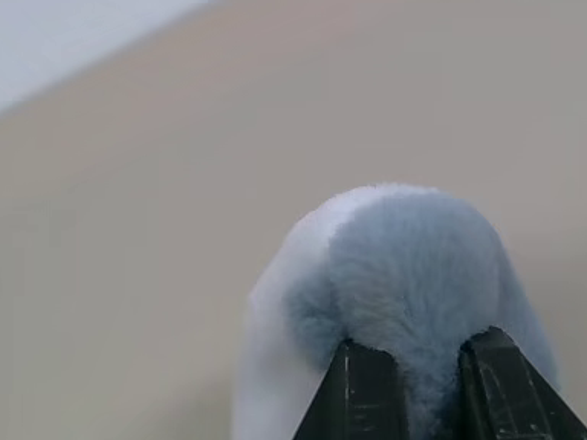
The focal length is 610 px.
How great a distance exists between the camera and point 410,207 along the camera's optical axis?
0.297 feet

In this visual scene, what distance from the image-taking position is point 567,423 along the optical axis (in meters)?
0.064

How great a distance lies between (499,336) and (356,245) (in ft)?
0.078

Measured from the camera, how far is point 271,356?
9.9 cm

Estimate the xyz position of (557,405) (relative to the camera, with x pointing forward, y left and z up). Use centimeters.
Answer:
(6.7, -3.1, -2.2)

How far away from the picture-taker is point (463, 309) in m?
0.084

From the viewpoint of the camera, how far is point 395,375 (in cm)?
7.4

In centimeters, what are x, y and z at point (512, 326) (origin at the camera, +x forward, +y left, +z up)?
(9.4, -3.6, -1.7)

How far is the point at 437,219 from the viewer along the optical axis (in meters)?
0.089

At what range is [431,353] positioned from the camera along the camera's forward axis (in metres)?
0.080

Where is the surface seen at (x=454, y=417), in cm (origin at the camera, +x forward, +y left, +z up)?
(7.8, -2.2, -2.7)

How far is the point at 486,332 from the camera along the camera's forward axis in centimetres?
8.3

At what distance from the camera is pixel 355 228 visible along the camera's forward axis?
87mm
